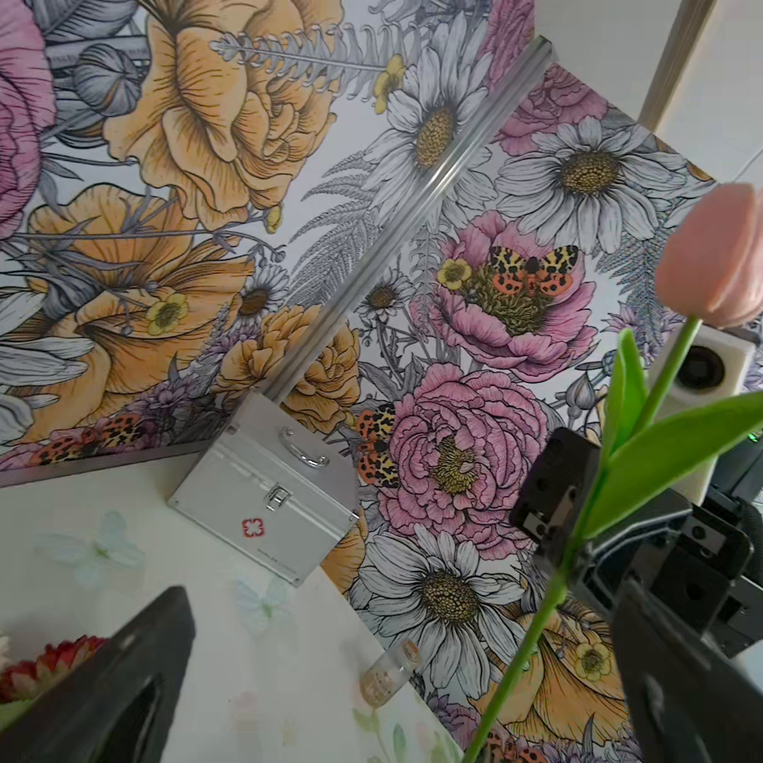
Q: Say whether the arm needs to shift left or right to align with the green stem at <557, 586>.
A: right
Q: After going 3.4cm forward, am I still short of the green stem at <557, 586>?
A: yes
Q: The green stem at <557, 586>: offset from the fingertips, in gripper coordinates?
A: 5.8cm right, 5.6cm down and 4.9cm forward
